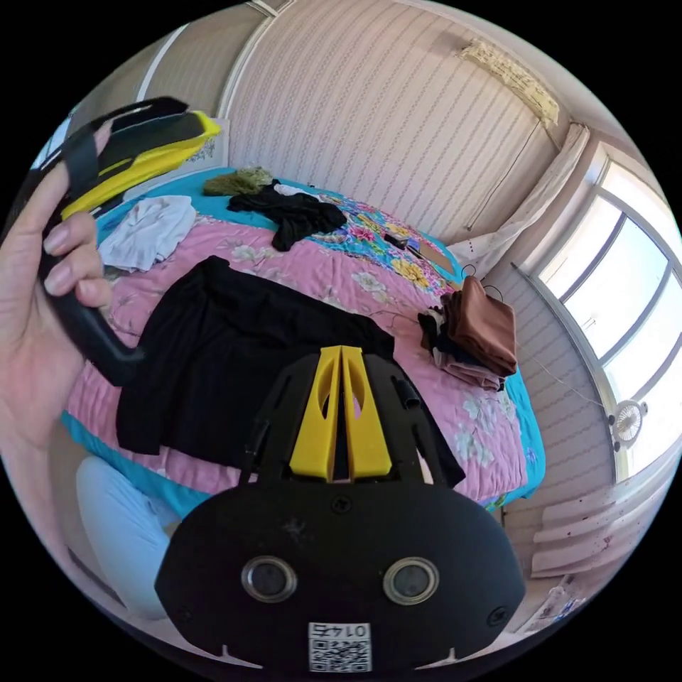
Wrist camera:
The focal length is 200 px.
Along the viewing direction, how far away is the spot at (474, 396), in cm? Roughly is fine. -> about 54 cm
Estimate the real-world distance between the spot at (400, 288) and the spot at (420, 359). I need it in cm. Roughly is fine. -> about 33 cm
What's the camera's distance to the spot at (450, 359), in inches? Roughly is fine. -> about 21 in
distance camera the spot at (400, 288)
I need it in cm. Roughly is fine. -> about 74 cm
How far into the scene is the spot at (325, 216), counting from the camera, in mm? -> about 796 mm
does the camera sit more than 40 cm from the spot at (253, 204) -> yes
